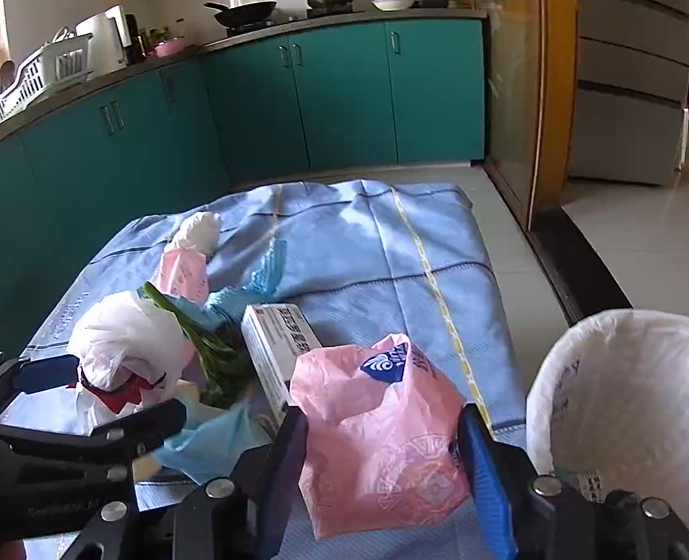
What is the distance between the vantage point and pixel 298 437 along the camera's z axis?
4.00 inches

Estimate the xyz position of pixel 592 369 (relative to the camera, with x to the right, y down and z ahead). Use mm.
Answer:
(210, 73, 267)

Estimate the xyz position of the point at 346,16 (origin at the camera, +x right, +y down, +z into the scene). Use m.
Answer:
(-0.024, -1.132, 1.347)

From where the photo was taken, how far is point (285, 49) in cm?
144.9

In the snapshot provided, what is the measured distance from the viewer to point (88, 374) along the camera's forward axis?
6.64 inches

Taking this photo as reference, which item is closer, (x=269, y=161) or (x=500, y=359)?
(x=500, y=359)

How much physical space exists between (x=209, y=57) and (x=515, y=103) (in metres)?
1.327

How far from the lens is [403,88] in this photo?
1534mm

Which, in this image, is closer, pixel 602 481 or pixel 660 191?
pixel 602 481

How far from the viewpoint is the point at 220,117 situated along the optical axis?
1.645 metres

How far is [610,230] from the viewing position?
3.937ft

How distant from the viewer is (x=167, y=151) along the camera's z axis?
50.39 inches

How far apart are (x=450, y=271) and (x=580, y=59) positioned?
1.538m

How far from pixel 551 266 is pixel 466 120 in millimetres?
885

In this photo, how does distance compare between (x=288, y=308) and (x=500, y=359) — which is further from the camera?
(x=288, y=308)

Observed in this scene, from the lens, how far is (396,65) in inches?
57.83

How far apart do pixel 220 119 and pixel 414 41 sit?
94.8cm

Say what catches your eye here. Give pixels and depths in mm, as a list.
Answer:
- white-lined trash bin (669, 431): 266 mm
- pink plastic bag (379, 443): 101 mm
